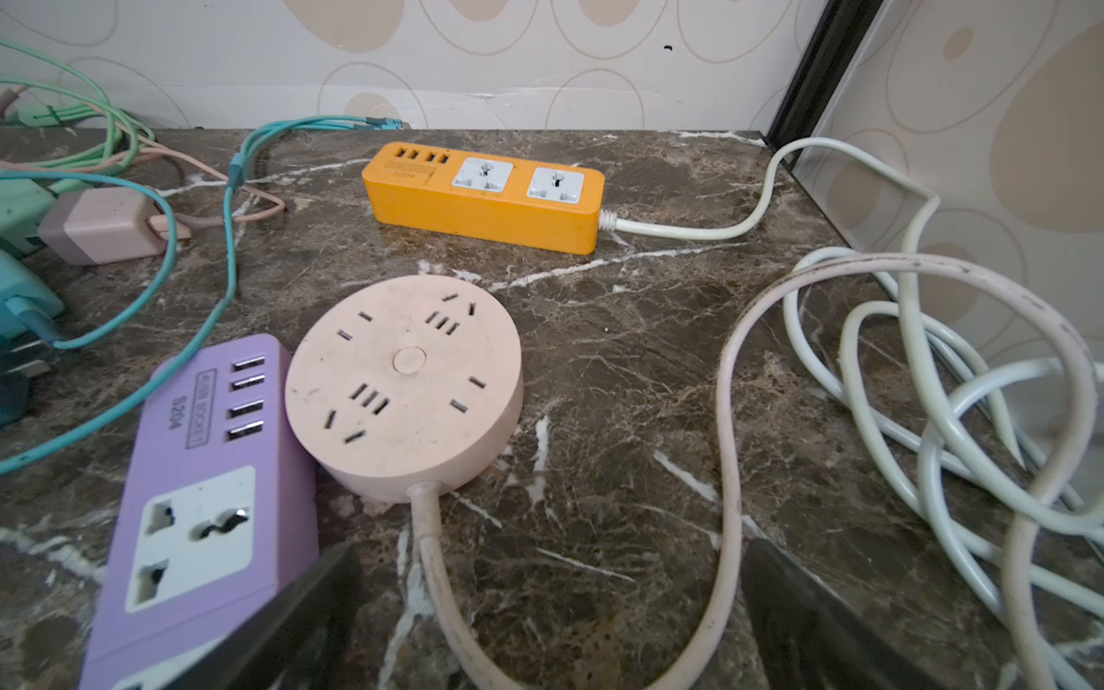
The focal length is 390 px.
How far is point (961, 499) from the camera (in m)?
0.173
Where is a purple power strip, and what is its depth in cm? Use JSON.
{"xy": [203, 508], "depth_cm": 13.4}
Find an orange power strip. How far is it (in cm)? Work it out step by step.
Location: (483, 194)
Endpoints: (363, 180), (600, 214)
Size in the image = √((600 - 363)² + (214 - 180)²) = 239 px
Actual size ≈ 15.6 cm
Distance from the camera = focal length × actual size / size in the image = 390 × 15.6 / 239 = 25.5 cm
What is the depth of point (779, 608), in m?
0.078
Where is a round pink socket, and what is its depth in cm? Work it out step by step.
Location: (403, 383)
Endpoints: (291, 424), (521, 353)
Size in the image = √((521 - 291)² + (424 - 353)²) = 241 px
Actual size ≈ 9.8 cm
Distance from the camera = focal length × actual size / size in the image = 390 × 9.8 / 241 = 15.9 cm
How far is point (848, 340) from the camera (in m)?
0.201
